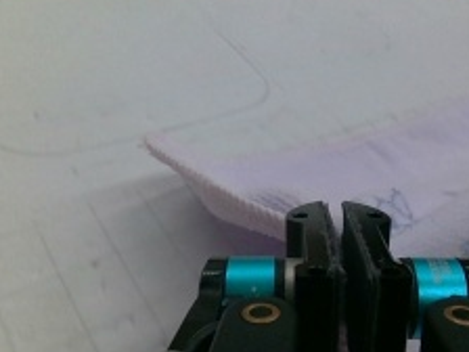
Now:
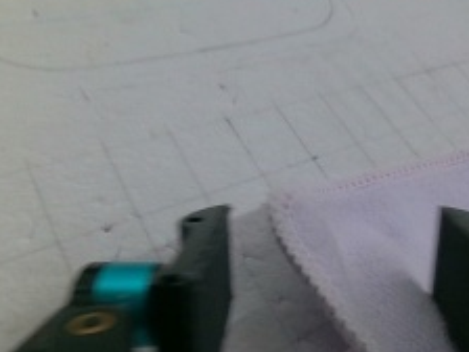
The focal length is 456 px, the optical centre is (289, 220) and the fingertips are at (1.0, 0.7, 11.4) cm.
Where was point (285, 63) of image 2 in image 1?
[230, 135]
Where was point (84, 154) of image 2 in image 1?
[76, 213]
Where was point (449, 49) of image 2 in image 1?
[364, 111]
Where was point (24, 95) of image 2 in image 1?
[30, 174]
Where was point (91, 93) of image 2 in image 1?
[79, 169]
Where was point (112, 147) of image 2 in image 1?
[96, 207]
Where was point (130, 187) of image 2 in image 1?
[111, 234]
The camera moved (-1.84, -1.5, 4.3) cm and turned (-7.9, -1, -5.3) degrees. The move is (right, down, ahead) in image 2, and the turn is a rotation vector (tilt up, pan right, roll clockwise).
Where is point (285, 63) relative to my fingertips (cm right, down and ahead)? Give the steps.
Same point in image 1: (230, 135)
Lens distortion: small
Corrected for the turn = (230, 135) rotated by (7.9, 1, 5.3) degrees = (247, 63)
Parallax in x = 247 − 285 = -38 px
Pixels from centre = 247 − 289 = -42 px
Depth = (focal length × move right − pixels from centre × move ahead) ÷ parallax = (456 × (-1.84) − (-42) × 4.3) ÷ (-38) = (-839.04 − (-180.6)) ÷ (-38) = -658.44 ÷ (-38) = 17.3 cm
Right of the camera = (x − centre x) × depth ÷ focal length = (285 − 289) × 17.3 ÷ 456 = -0.2 cm
Down from the camera = (y − centre y) × depth ÷ focal length = (63 − 220) × 17.3 ÷ 456 = -6.0 cm
Offset = (right, down, depth) − fingertips = (-0.2, -6.0, 17.3) − (1.0, 0.7, 11.4) = (-1.2, -6.7, 5.9) cm
Is that point where the fingertips would close? no
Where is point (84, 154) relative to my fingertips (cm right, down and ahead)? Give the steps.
Same point in image 1: (76, 213)
Lens distortion: small
Corrected for the turn = (76, 213) rotated by (7.9, 1, 5.3) degrees = (87, 130)
Parallax in y = 130 − 154 = -24 px
Pixels from centre = 130 − 220 = -90 px
Depth = (focal length × move down − pixels from centre × move ahead) ÷ parallax = (456 × (-1.5) − (-90) × 4.3) ÷ (-24) = (-684 − (-387)) ÷ (-24) = -297 ÷ (-24) = 12.4 cm
Right of the camera = (x − centre x) × depth ÷ focal length = (84 − 289) × 12.4 ÷ 456 = -5.6 cm
Down from the camera = (y − centre y) × depth ÷ focal length = (154 − 220) × 12.4 ÷ 456 = -1.8 cm
Offset = (right, down, depth) − fingertips = (-5.6, -1.8, 12.4) − (1.0, 0.7, 11.4) = (-6.6, -2.5, 1.0) cm
Is that point where the fingertips would close? no
